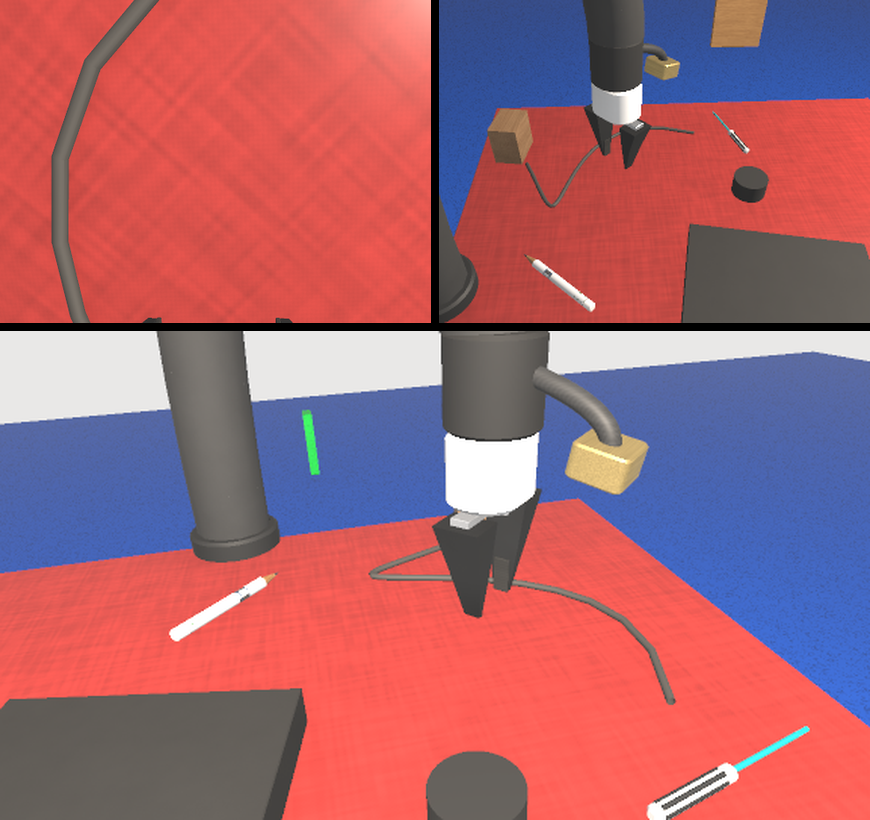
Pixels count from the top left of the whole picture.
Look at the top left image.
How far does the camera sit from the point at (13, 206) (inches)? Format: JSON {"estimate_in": 5.7}
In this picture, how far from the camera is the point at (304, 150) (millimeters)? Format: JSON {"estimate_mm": 132}
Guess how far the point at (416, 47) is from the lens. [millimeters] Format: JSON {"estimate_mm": 123}
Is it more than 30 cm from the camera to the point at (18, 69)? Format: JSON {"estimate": false}
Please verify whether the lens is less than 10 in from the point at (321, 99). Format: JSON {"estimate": true}
